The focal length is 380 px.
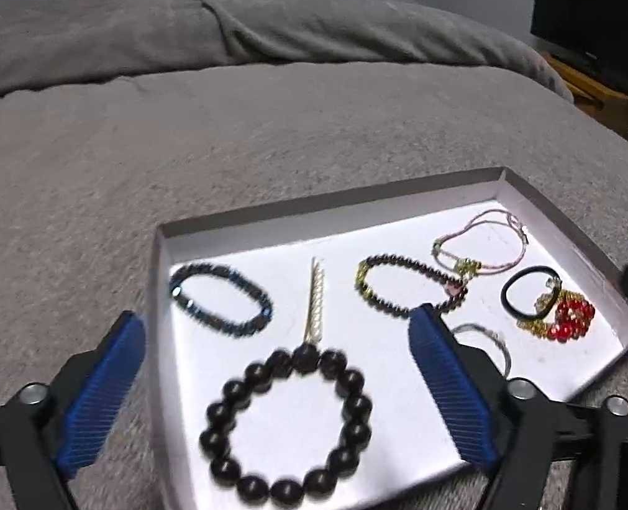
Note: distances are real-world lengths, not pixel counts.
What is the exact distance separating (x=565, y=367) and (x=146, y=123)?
490 mm

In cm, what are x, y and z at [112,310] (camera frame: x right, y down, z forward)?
(-12.8, 3.9, 22.1)

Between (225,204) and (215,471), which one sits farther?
(225,204)

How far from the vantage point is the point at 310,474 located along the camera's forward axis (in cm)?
14.9

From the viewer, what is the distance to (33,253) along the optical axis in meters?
0.250

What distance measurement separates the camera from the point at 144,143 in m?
0.387

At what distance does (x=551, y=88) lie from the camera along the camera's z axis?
0.724 metres

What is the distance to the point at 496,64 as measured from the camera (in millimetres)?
684

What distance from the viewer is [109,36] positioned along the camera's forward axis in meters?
0.543

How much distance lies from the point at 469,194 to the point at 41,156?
463mm

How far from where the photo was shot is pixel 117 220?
0.288 meters

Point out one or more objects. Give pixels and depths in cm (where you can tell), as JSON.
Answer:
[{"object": "pearl hair clip", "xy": [316, 299], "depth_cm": 23.9}, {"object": "television", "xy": [608, 20]}, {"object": "blue bead bracelet", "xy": [220, 299]}, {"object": "dark red bead bracelet", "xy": [409, 284]}, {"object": "shallow grey tray", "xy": [392, 361], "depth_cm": 20.8}, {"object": "pink cord bracelet", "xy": [484, 240]}]

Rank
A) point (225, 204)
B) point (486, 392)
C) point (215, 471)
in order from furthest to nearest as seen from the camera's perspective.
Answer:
point (225, 204) > point (215, 471) > point (486, 392)

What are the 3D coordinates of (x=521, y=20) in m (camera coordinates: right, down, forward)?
(1.092, -1.130, 1.459)

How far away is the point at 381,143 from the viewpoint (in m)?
0.404

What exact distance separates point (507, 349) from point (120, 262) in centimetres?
26.8

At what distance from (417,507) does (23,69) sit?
0.844 meters

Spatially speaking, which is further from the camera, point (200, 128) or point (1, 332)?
point (200, 128)
